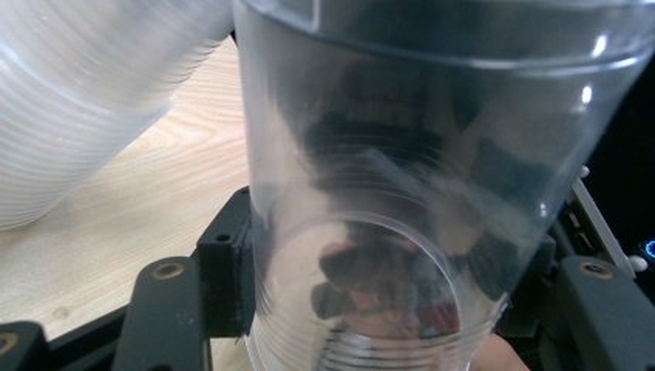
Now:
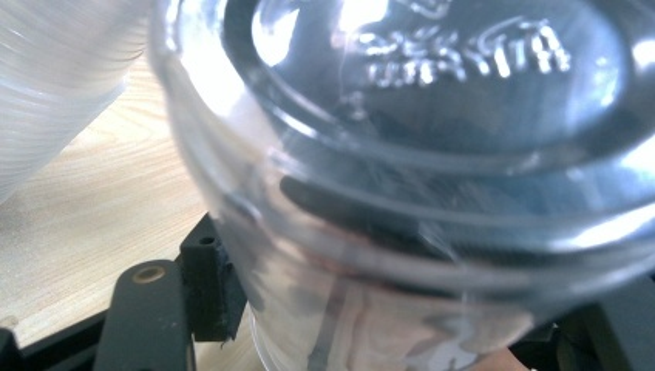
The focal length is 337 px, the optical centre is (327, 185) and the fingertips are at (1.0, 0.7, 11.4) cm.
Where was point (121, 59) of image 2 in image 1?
[172, 81]
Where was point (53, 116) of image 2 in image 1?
[108, 130]
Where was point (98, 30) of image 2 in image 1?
[159, 57]
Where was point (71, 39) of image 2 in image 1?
[136, 64]
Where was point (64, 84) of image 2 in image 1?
[122, 102]
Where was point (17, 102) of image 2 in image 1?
[82, 117]
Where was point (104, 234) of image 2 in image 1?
[139, 234]
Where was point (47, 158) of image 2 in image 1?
[96, 168]
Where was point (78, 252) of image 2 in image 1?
[117, 250]
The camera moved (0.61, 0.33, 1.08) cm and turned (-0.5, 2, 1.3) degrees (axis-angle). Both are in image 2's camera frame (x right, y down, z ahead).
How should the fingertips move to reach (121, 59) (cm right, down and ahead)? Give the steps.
Match in image 1: (172, 81)
Lens distortion: small
Without the rotation = (172, 81) rotated by (0.5, -2, -1.3) degrees = (155, 80)
Shift in x = 155 − 121 = 34 px
Pixels from centre = 155 − 327 = -172 px
Depth = (focal length × move right − pixels from centre × move ahead) / shift = (337 × 0.61 − (-172) × 1.08) / 34 = (205.57 − (-185.76)) / 34 = 391.33 / 34 = 11.5 cm
Right of the camera = (x − centre x) × depth / focal length = (121 − 327) × 11.5 / 337 = -7.0 cm
Down from the camera = (y − centre y) × depth / focal length = (59 − 185) × 11.5 / 337 = -4.3 cm
Offset = (right, down, depth) − fingertips = (-7.0, -4.3, 11.5) − (1.0, 0.7, 11.4) = (-8.0, -5.0, 0.1) cm
Between the fingers? no
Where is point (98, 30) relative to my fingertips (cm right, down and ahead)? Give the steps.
Match in image 1: (159, 57)
Lens distortion: small
Without the rotation = (159, 57) rotated by (0.5, -2, -1.3) degrees = (140, 55)
Shift in x = 140 − 98 = 42 px
Pixels from centre = 140 − 327 = -187 px
Depth = (focal length × move right − pixels from centre × move ahead) / shift = (337 × 0.61 − (-187) × 1.08) / 42 = (205.57 − (-201.96)) / 42 = 407.53 / 42 = 9.7 cm
Right of the camera = (x − centre x) × depth / focal length = (98 − 327) × 9.7 / 337 = -6.6 cm
Down from the camera = (y − centre y) × depth / focal length = (30 − 185) × 9.7 / 337 = -4.5 cm
Offset = (right, down, depth) − fingertips = (-6.6, -4.5, 9.7) − (1.0, 0.7, 11.4) = (-7.6, -5.2, -1.7) cm
Between the fingers? no
